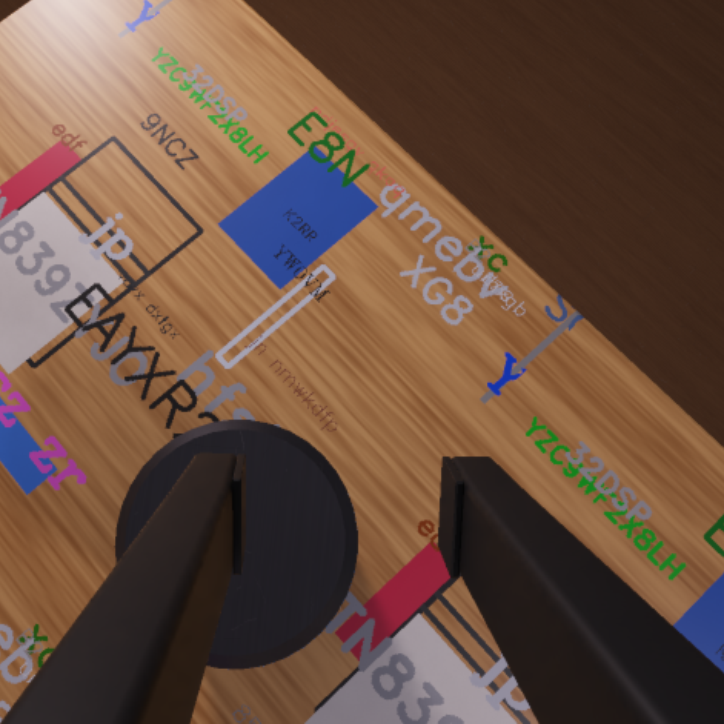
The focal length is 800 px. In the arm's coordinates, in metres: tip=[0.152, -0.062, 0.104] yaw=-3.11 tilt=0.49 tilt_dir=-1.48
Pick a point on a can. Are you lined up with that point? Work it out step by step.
Can: pixel (280, 537)
Spot straight below the gripper: (334, 530)
Error right in the image ≈ -0.016 m
Error up in the image ≈ -0.002 m
Image right, in the arm's axes = (cos(yaw), sin(yaw)) = (cos(-3.11), sin(-3.11)) = (-1.000, -0.032)
Image up, in the arm's axes = (-sin(yaw), cos(yaw)) = (0.032, -1.000)
Move = error right · image right + error up · image up = -0.016 · (-1.000, -0.032) + (-0.002) · (0.032, -1.000) = (0.016, 0.003) m
New position = tip + move = (0.152, -0.062) + (0.016, 0.003) = (0.168, -0.059) m
Distance to move = √(0.016² + 0.003²) = 0.016 m
Lined up (within 0.02 m)? 0.016 < 0.02, so yes
